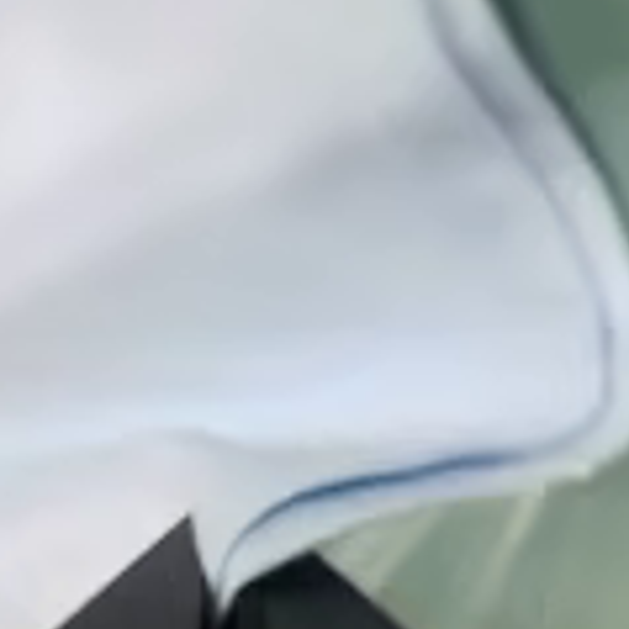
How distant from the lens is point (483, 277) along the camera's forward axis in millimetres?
197

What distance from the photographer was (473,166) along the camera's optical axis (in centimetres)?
18.5

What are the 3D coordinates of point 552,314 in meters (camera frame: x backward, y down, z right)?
(-0.194, 0.000, 0.037)

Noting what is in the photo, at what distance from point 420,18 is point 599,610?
0.12 meters

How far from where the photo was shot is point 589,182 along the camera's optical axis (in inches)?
6.91

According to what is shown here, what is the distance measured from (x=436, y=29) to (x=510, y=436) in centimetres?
7.7

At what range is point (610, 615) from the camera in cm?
23.0

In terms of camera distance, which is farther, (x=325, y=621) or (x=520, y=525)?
(x=520, y=525)

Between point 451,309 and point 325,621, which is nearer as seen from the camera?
point 325,621

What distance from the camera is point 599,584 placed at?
22.6cm

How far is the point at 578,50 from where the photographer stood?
0.539 ft

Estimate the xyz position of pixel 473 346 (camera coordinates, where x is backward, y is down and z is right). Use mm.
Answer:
(-207, 5, 27)

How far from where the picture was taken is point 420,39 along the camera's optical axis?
176 millimetres

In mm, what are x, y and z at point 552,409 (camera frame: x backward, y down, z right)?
(-206, 16, 39)

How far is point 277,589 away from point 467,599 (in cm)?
10.4

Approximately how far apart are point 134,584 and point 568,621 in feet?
0.35

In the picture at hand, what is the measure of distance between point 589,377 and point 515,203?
0.107 ft

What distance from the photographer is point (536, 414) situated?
20.9 centimetres

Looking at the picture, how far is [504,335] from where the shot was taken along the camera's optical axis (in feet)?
0.66
